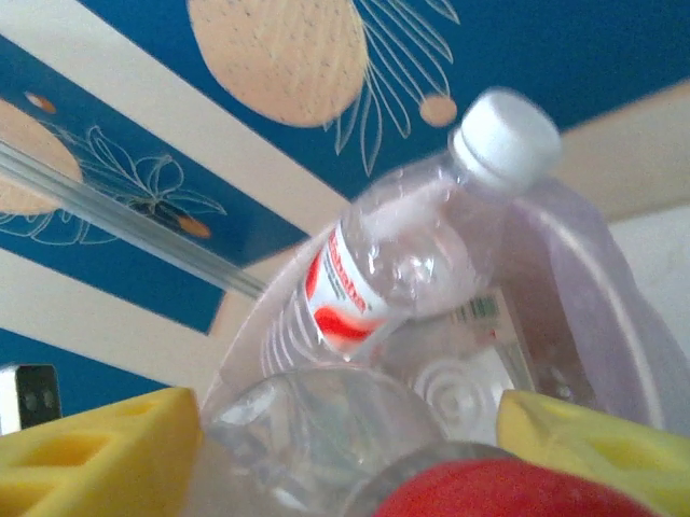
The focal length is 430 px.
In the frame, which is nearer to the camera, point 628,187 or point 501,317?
point 501,317

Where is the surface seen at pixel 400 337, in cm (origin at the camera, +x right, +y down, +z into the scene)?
(2.7, 3.7, 20.0)

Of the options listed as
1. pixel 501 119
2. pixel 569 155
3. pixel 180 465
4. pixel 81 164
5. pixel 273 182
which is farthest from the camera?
pixel 81 164

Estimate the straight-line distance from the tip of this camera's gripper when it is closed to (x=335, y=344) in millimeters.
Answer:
99

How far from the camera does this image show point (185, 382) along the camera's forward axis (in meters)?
0.78

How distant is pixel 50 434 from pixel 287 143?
45.7cm

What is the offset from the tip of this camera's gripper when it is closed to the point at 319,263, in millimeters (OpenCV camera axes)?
(-12, -31, 101)

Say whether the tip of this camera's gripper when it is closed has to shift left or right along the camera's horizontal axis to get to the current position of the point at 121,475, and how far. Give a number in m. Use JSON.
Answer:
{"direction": "left", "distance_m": 0.035}

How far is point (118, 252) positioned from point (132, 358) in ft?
0.61

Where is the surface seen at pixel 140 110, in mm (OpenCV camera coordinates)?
(-243, -179, 506)

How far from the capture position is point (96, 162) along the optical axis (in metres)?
0.64

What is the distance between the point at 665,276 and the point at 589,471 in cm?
41.4

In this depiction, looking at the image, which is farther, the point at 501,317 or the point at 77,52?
the point at 77,52

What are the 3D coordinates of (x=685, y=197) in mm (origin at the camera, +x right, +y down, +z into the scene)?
(337, -60, 413)

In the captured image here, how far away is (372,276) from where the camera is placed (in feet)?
0.56

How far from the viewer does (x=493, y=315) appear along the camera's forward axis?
0.21 meters

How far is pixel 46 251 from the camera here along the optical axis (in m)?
0.68

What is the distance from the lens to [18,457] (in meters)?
0.06

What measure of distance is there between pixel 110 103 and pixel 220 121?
0.476ft

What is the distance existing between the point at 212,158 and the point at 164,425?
52.3cm

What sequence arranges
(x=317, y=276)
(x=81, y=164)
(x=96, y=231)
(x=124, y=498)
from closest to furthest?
(x=124, y=498)
(x=317, y=276)
(x=81, y=164)
(x=96, y=231)

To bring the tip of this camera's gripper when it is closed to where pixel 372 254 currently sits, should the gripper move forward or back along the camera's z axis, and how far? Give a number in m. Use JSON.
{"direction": "forward", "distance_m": 0.076}

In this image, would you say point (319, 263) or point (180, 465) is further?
point (319, 263)

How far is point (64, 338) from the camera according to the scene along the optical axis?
668mm

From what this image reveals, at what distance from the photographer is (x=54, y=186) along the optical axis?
0.69m

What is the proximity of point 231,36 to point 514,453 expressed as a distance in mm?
408

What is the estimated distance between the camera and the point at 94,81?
48.1cm
